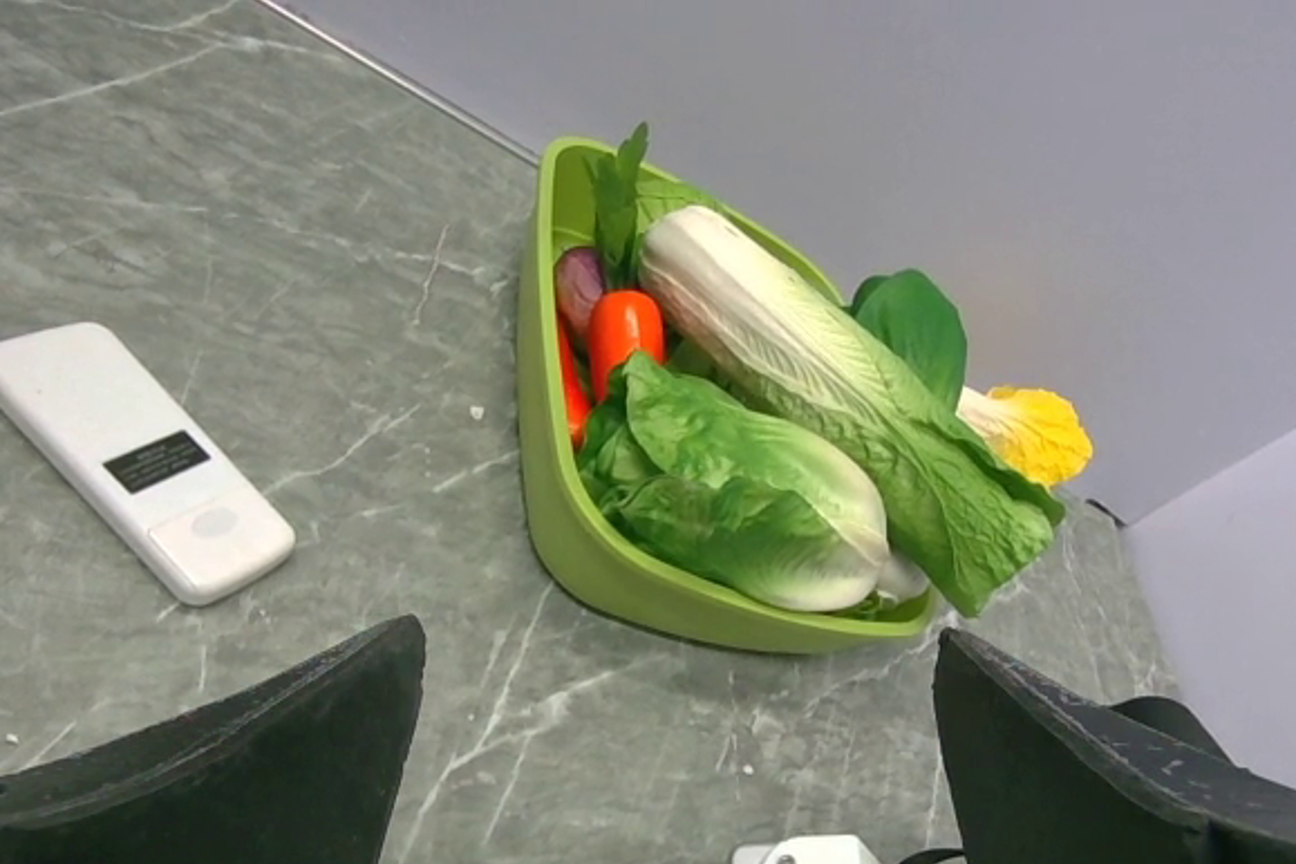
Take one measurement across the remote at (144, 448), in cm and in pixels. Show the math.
Real size ≈ 5.5 cm
Edge pixels: (87, 503), (184, 412)
Apparent size = √((184 − 87)² + (503 − 412)²) = 133 px
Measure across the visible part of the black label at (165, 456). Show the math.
Real size ≈ 3.4 cm
Edge pixels: (117, 479), (196, 443)
Apparent size = √((196 − 117)² + (479 − 443)²) = 87 px
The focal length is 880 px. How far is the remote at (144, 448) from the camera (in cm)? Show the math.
Distance = focal length × real size / apparent size = 880 × 5.5 / 133 = 36.4 cm
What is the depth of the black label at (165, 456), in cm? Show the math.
Distance = focal length × real size / apparent size = 880 × 3.4 / 87 = 34.4 cm
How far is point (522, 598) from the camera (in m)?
0.462
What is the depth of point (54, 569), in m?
0.335
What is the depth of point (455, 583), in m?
0.442
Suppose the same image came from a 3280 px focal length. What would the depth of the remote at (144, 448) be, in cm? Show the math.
Distance = focal length × real size / apparent size = 3280 × 5.5 / 133 = 135.6 cm
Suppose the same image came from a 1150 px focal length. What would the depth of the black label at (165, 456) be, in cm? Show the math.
Distance = focal length × real size / apparent size = 1150 × 3.4 / 87 = 44.9 cm
